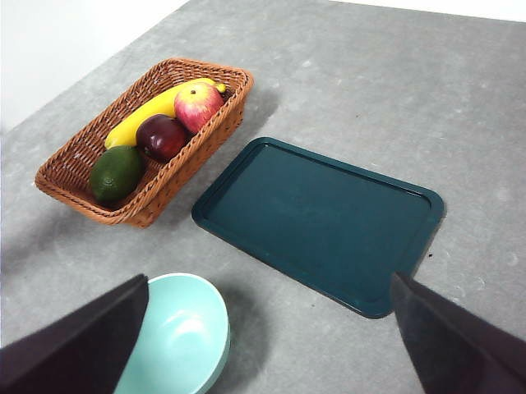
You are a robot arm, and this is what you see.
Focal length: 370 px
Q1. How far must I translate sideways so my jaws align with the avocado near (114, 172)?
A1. Left: 19.8 cm.

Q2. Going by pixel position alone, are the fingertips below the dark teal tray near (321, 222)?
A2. Yep.

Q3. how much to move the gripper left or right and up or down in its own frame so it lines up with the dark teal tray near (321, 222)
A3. Right: 5.9 cm, down: 10.9 cm.

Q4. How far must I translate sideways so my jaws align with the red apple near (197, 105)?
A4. Left: 9.7 cm.

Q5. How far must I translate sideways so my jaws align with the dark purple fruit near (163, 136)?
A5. Left: 14.0 cm.

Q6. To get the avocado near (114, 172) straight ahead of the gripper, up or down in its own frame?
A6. Down.

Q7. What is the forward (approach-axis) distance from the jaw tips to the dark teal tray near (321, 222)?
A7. 27.7 cm.

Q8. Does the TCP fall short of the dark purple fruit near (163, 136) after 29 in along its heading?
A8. Nope.

